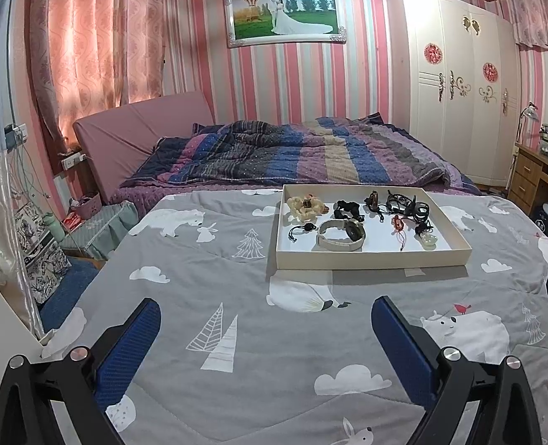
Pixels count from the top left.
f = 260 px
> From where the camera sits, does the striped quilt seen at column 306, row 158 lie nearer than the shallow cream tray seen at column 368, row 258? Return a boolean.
false
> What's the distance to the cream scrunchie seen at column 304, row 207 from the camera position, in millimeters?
515 mm
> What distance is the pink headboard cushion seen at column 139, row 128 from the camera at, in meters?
1.665 m
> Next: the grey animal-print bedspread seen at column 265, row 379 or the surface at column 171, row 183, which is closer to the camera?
the grey animal-print bedspread seen at column 265, row 379
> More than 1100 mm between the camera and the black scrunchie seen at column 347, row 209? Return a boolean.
false
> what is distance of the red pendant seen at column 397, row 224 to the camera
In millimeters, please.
464 mm
